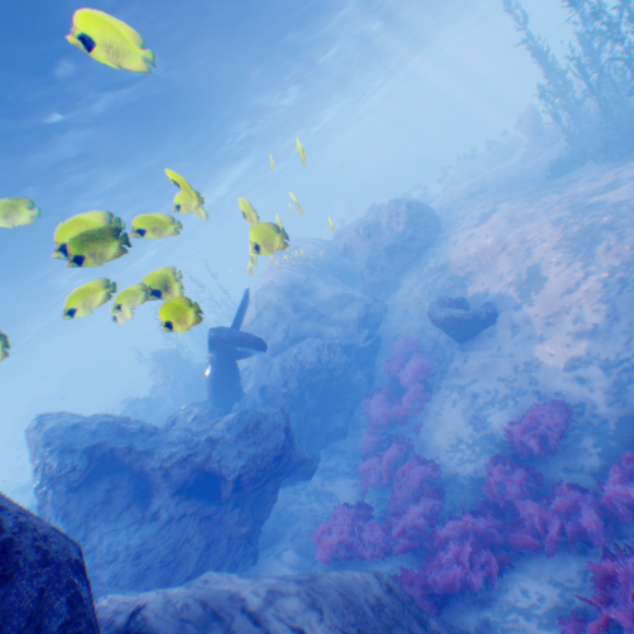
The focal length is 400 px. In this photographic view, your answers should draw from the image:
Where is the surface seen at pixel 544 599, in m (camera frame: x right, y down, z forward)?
(3.61, 4.42, 6.53)

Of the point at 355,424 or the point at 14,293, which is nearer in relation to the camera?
the point at 355,424

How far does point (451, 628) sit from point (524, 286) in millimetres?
9264

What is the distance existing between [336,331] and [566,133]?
13995 millimetres

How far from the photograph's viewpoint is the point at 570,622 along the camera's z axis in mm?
5867

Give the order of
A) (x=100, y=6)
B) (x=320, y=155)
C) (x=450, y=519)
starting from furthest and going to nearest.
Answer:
(x=320, y=155)
(x=100, y=6)
(x=450, y=519)

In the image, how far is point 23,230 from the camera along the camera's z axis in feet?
63.0

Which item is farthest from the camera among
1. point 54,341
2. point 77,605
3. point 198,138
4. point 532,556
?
point 54,341

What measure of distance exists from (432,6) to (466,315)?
28.4 meters

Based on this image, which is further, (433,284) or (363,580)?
(433,284)

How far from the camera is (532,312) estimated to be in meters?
11.3

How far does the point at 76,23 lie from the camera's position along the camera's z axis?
292cm

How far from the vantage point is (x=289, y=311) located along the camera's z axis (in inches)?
710

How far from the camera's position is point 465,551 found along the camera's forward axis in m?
7.43

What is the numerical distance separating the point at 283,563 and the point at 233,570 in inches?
47.9

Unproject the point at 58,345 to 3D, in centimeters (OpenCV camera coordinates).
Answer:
(-3358, 347, 5509)

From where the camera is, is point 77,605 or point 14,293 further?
point 14,293

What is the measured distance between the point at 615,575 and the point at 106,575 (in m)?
9.61

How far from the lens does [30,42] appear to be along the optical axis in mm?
10110

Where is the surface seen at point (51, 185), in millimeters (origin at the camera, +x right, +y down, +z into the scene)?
(-11023, -5554, 17061)

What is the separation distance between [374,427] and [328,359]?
3210 millimetres

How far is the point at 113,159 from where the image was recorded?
727 inches

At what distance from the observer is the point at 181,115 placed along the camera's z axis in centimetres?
1875
